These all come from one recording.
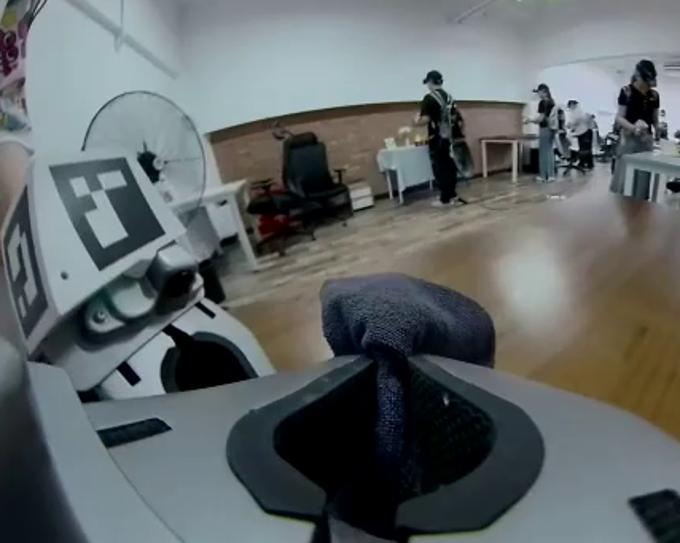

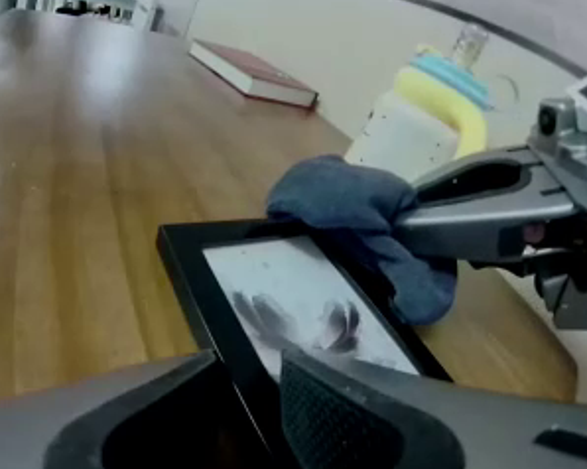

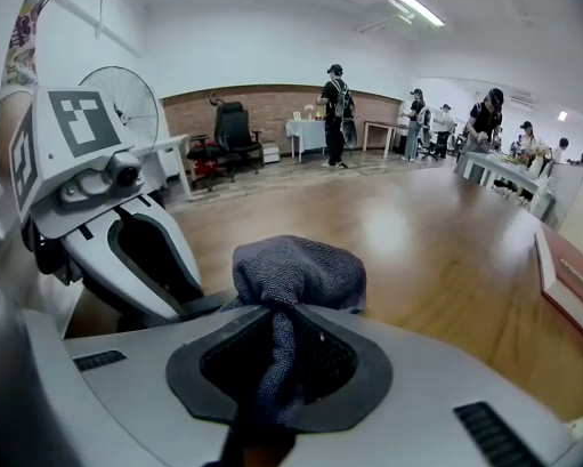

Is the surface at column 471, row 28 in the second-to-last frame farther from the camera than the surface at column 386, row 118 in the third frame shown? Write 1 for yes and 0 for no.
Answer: 0
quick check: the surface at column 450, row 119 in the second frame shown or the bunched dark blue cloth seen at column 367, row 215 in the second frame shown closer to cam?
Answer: bunched dark blue cloth seen at column 367, row 215 in the second frame shown
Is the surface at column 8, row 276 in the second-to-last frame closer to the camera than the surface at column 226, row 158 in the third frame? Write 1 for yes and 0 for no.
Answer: 1
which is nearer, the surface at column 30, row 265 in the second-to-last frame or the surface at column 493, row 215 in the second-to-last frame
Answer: surface at column 30, row 265 in the second-to-last frame
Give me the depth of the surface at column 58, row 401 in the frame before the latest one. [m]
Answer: 0.06
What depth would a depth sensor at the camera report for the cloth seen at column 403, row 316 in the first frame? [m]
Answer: 0.11
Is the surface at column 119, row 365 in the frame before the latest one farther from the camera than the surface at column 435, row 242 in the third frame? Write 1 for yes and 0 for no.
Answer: 0
